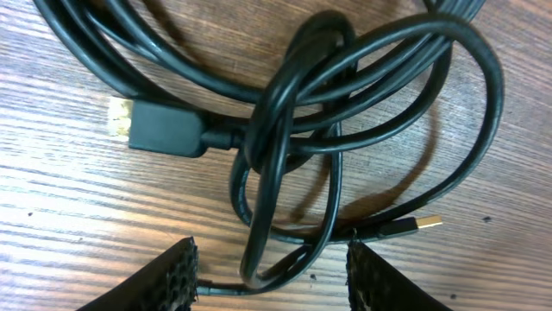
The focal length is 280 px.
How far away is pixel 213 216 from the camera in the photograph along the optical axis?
0.445ft

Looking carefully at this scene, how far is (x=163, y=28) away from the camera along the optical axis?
101mm

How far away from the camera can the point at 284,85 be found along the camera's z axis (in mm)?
71

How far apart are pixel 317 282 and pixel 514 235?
136 mm

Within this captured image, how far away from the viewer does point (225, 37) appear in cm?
10.6

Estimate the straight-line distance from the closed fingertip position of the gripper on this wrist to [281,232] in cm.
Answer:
4.7

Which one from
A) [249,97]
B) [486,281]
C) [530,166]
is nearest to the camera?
[249,97]

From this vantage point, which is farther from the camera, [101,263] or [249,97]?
[101,263]

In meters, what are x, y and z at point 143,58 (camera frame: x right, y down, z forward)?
(-0.050, -0.037, 0.104)

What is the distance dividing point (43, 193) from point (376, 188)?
15.4 cm

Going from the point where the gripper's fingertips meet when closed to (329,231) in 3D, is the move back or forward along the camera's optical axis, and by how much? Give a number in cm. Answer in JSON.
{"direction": "forward", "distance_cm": 4.2}

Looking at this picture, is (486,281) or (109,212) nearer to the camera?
(109,212)

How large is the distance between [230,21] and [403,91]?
0.08m

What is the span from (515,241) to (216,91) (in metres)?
0.22

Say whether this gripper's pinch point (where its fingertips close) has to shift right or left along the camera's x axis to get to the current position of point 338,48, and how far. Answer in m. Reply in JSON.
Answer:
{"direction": "right", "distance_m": 0.020}

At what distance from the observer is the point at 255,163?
0.08m

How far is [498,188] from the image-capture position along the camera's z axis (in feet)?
0.54

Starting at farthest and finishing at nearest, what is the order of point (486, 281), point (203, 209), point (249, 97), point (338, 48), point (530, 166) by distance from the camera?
point (486, 281), point (530, 166), point (203, 209), point (249, 97), point (338, 48)

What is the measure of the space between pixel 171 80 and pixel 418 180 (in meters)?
0.13

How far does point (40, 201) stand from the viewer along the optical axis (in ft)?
0.39

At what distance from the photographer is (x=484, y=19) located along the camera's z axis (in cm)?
12.2

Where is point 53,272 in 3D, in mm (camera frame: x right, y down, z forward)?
(-107, 56, 132)

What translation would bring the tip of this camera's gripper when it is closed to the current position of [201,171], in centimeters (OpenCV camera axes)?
(-3.3, -2.7, 3.0)

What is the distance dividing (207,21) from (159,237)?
10.0cm

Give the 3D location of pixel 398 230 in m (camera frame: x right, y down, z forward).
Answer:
(0.064, 0.039, 0.146)

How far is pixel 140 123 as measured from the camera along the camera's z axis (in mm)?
80

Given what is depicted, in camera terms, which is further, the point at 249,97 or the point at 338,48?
the point at 249,97
